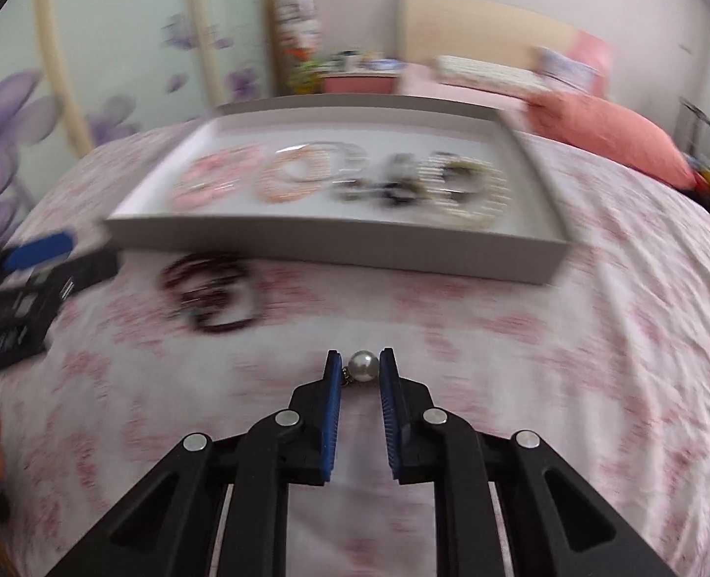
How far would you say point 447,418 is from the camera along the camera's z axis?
0.236 feet

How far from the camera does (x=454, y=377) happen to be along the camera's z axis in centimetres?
12.4

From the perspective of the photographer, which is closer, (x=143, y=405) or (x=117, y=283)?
(x=143, y=405)

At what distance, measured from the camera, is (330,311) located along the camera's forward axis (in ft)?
0.490

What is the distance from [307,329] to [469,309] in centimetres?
8.1

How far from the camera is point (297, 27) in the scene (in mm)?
1339

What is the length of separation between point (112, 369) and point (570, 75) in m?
2.292

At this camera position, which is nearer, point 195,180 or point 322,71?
point 195,180

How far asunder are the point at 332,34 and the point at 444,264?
2166 mm

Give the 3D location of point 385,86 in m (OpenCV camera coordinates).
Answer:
(0.175, -1.180, 1.491)

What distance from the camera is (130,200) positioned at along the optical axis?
199 mm

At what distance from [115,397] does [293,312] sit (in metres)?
0.114

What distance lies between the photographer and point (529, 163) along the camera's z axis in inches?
7.36

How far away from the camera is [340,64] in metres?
1.520

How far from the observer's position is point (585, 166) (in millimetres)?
246

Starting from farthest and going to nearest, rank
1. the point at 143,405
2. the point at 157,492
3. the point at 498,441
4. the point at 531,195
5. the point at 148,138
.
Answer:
the point at 148,138
the point at 531,195
the point at 143,405
the point at 498,441
the point at 157,492

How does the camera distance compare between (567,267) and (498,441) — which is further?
(567,267)

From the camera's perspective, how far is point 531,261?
0.455 ft

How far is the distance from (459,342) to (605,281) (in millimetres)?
120

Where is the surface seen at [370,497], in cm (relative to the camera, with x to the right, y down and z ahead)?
(0.6, 8.0, 9.6)

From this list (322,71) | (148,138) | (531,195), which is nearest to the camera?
(531,195)

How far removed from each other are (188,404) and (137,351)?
5.1cm

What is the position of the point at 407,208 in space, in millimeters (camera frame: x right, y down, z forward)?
(35, -53, 193)
